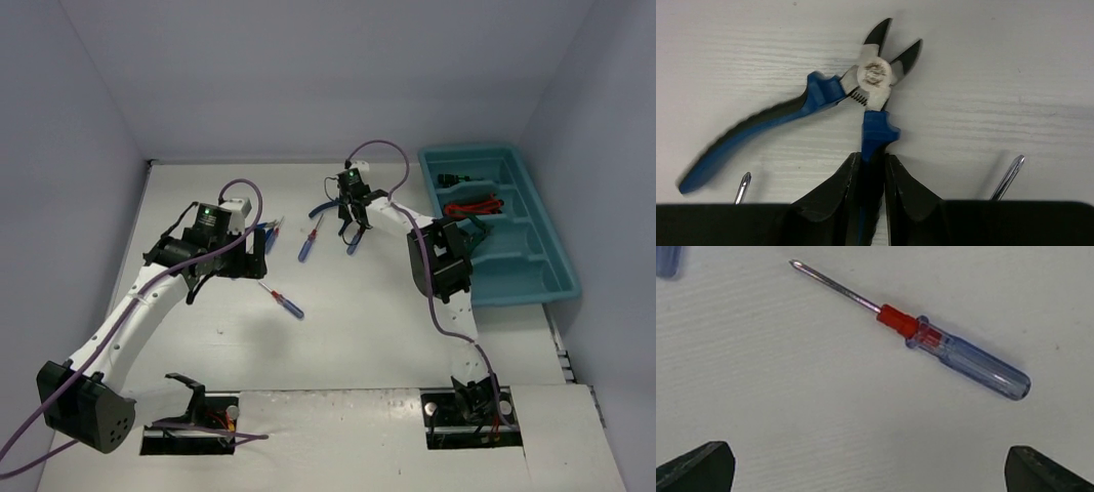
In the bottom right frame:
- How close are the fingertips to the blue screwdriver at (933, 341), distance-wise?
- 15.7 centimetres
